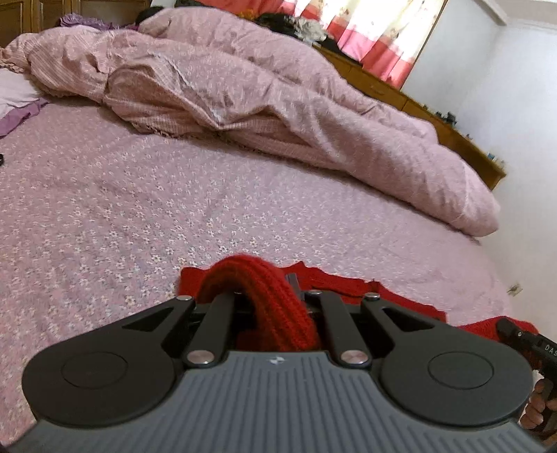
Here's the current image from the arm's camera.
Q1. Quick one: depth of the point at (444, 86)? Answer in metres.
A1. 2.127 metres

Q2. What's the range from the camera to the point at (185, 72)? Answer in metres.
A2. 0.495 metres

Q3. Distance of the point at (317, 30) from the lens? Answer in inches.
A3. 75.9 inches

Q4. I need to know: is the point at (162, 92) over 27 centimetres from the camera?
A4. Yes

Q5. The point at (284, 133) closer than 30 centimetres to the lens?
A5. No

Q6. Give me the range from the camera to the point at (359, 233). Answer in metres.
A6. 0.524 metres

